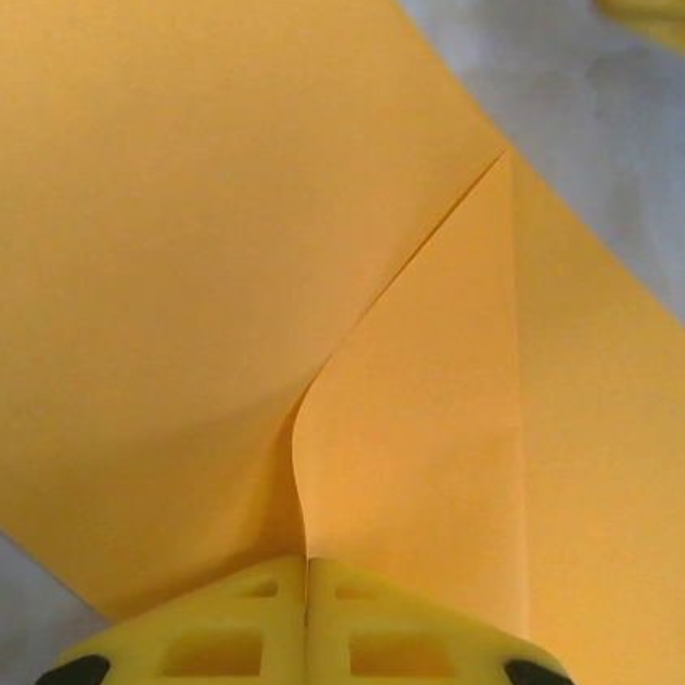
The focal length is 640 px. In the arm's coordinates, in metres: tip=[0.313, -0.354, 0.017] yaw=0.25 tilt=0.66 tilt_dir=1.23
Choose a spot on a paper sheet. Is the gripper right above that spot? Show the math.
Paper sheet: pixel (117, 257)
Spot straight below the gripper: (301, 589)
Offset right in the image ≈ -0.028 m
Offset up in the image ≈ 0.046 m
Image right, in the arm's axes = (cos(yaw), sin(yaw)) = (cos(0.25), sin(0.25)) = (0.969, 0.247)
Image up, in the arm's axes = (-sin(yaw), cos(yaw)) = (-0.247, 0.969)
Move = offset right · image right + offset up · image up = -0.028 · (0.969, 0.247) + 0.046 · (-0.247, 0.969) = (-0.038, 0.038) m
Goal = tip + move = (0.313, -0.354) + (-0.038, 0.038) = (0.275, -0.316) m
Distance to move = √((-0.038)² + 0.038²) = 0.054 m
Lined up (within 0.02 m)? 0.054 ≥ 0.02, so no
